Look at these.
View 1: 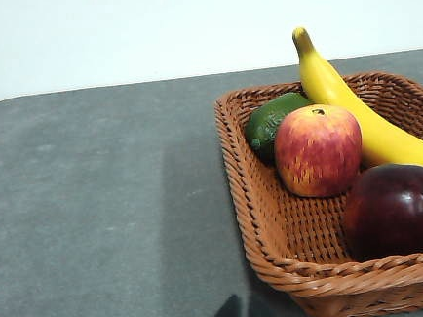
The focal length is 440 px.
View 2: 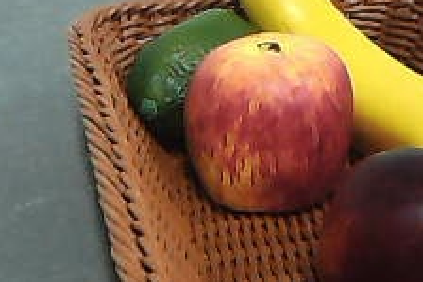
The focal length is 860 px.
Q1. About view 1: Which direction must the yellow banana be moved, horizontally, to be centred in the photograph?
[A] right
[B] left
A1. B

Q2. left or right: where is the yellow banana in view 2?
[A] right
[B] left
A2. A

